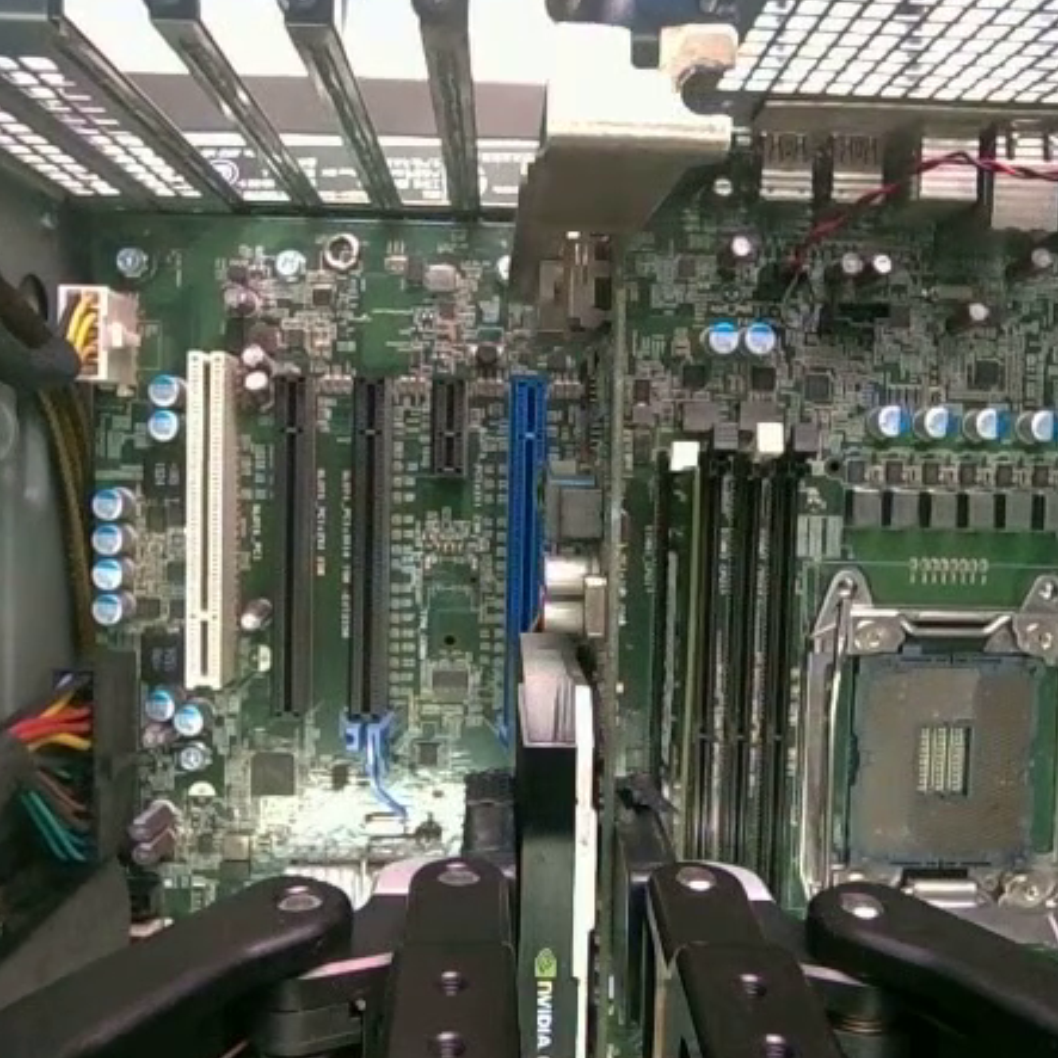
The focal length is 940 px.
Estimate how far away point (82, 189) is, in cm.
23.0
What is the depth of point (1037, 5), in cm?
16.7
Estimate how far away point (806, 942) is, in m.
0.099
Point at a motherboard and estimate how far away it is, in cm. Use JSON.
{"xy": [373, 309], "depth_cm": 25.0}
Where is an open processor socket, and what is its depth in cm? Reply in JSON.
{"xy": [944, 748], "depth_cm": 25.6}
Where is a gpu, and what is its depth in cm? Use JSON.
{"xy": [552, 813], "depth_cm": 13.0}
